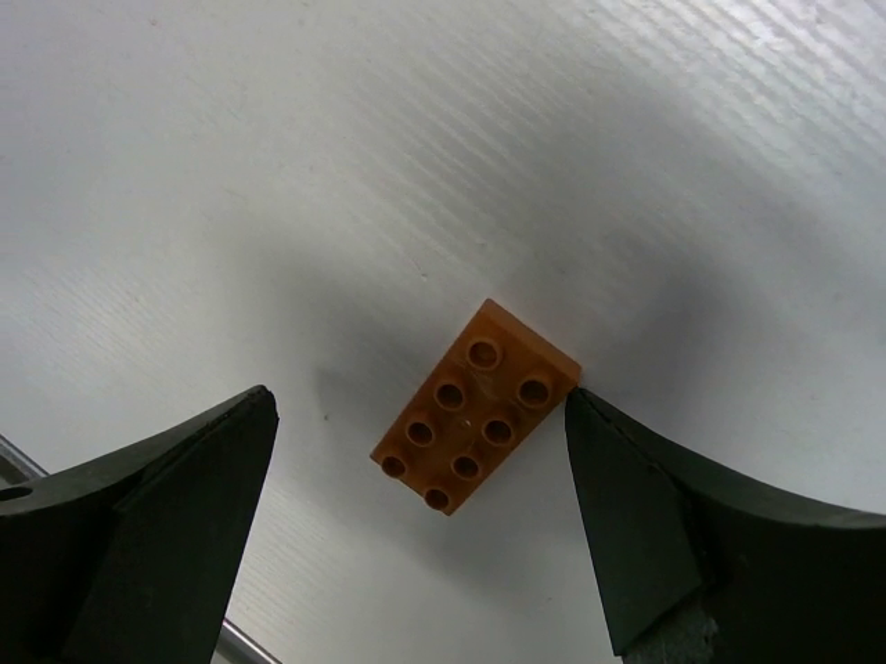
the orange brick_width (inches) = 1.2
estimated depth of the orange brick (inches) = 5.5
